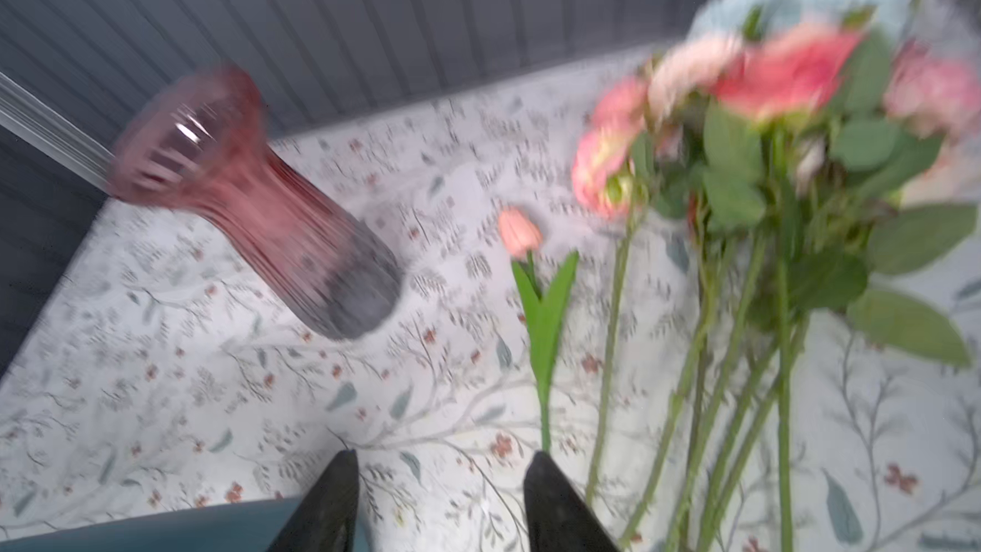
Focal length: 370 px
With the gripper as reference, the tulip sits to the right.
In the gripper's forward direction, the gap from the tips to the tulip measures 9.5in.
